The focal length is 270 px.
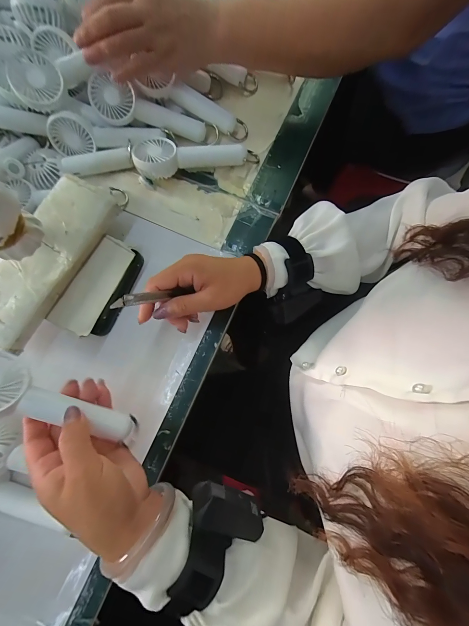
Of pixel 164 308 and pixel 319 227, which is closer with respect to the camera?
pixel 164 308

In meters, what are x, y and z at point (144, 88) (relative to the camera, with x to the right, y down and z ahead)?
(-0.115, -0.289, 0.345)

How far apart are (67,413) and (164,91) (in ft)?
1.31

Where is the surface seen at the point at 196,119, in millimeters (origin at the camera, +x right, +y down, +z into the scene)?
(-53, -266, 371)

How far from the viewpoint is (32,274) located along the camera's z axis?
0.969 ft

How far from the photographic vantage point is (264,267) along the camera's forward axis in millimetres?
301

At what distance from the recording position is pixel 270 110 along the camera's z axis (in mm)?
403

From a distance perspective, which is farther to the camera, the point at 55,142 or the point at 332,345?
the point at 55,142

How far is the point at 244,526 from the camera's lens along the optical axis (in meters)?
0.24

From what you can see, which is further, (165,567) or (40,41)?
(40,41)

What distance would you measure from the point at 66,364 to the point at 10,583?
23.0 centimetres

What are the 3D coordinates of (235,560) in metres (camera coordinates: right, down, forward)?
(0.001, 0.213, 0.231)

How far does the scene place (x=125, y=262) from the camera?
1.048 feet

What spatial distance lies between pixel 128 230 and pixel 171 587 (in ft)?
1.23

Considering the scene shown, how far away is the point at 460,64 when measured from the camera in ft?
1.42

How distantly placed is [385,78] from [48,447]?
702 millimetres

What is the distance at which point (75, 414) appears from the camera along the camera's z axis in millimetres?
232

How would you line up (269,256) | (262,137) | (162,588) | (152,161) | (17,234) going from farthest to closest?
(262,137)
(152,161)
(269,256)
(17,234)
(162,588)

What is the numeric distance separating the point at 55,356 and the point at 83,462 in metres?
0.17

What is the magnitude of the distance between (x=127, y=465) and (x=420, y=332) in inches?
10.83

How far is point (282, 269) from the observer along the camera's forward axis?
1.007 ft

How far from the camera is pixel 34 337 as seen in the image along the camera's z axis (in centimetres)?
32.7

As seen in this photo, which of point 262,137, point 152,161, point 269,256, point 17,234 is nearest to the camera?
point 17,234
